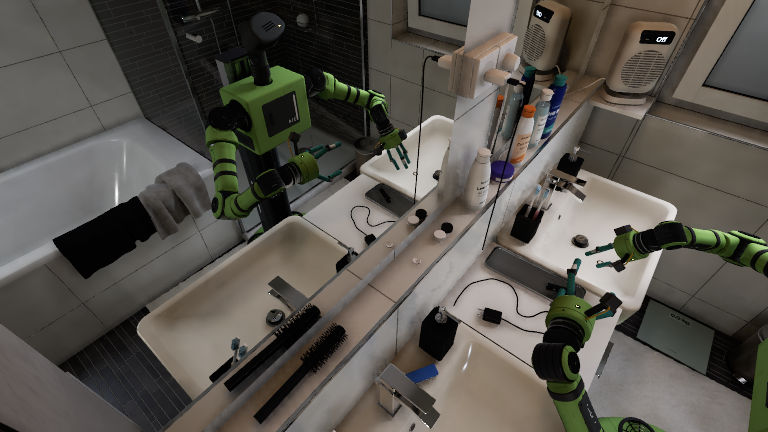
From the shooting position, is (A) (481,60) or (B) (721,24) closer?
(A) (481,60)

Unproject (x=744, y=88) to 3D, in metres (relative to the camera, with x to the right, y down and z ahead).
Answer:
(1.393, -0.493, 1.482)

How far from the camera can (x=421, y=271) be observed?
921 millimetres

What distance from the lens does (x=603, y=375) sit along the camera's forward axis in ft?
5.87

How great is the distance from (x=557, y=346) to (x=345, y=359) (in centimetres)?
39.6

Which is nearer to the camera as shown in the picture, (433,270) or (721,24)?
(433,270)

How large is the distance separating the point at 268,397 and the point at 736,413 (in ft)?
6.77

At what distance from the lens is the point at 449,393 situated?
3.398 feet

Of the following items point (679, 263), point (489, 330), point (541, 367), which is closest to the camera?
point (541, 367)

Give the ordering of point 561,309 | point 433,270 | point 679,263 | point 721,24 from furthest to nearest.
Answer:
1. point 679,263
2. point 721,24
3. point 433,270
4. point 561,309

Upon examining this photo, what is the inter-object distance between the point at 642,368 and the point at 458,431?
1.34 meters

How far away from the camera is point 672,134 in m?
1.63

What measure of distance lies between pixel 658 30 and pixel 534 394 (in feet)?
4.32

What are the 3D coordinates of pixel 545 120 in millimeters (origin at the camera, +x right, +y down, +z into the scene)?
(520, -308, 1235)

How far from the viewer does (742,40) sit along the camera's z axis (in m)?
1.40

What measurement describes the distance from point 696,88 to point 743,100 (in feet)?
0.53

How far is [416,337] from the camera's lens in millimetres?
1058

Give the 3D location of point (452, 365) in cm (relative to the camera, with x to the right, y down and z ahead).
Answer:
(18.3, 40.0, 102.6)

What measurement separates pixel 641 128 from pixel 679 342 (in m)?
1.08

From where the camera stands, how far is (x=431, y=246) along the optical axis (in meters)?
0.98

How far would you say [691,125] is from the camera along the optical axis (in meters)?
1.58

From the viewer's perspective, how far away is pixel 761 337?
166.9 centimetres

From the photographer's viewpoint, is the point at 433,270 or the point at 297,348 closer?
the point at 297,348
